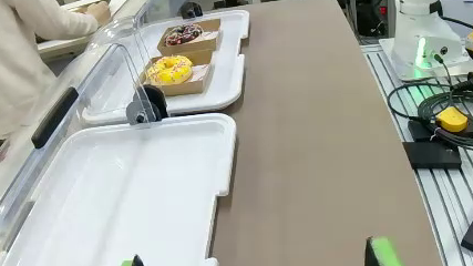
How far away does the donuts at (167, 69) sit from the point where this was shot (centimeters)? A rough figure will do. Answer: I'd estimate 79 cm.
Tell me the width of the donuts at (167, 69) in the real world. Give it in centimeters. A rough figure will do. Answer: Probably around 10 cm.
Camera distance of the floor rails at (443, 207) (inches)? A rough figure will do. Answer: 24 in from the camera.
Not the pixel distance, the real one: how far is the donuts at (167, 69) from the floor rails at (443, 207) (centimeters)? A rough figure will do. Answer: Somewhere around 58 cm.
